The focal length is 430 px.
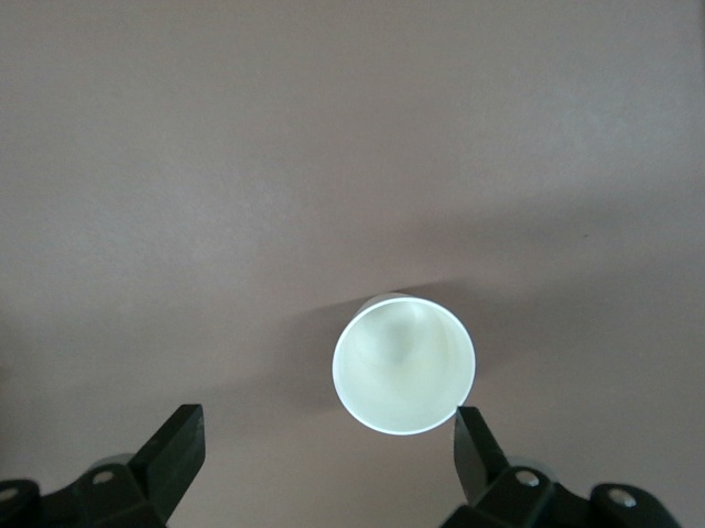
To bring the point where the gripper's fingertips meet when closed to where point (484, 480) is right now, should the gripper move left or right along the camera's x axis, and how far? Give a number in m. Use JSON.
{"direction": "right", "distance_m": 0.045}

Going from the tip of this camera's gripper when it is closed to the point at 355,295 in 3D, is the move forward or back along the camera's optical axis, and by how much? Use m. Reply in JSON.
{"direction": "forward", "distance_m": 0.147}

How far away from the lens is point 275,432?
32.2 cm

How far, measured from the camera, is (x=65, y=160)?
30.3 cm

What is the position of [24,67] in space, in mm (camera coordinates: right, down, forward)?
(-232, -141, 297)

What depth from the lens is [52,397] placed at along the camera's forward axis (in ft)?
1.05

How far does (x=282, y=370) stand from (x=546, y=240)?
0.706 feet

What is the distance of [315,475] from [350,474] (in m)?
0.03

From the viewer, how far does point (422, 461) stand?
12.77 inches

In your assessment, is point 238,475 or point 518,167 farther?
point 238,475

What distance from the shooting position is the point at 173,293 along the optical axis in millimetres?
312

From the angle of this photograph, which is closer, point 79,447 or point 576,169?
point 576,169

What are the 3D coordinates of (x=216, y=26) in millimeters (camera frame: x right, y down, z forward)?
(-97, -168, 294)

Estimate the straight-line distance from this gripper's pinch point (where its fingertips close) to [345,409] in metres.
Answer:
0.16

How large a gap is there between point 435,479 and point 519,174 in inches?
9.31

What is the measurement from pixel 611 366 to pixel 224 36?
14.48 inches

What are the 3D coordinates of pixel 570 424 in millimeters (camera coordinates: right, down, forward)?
(162, 118, 320)

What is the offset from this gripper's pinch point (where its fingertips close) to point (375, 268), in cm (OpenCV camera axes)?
(2.4, -6.2, 14.5)

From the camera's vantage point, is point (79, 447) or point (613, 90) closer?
point (613, 90)

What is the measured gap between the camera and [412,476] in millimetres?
326

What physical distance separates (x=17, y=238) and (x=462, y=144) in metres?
0.33

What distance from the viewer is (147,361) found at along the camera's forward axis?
31.7cm

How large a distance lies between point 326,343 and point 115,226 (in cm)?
17.6

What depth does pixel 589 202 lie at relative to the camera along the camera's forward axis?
30.4cm

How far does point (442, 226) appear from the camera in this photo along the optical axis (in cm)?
30.6
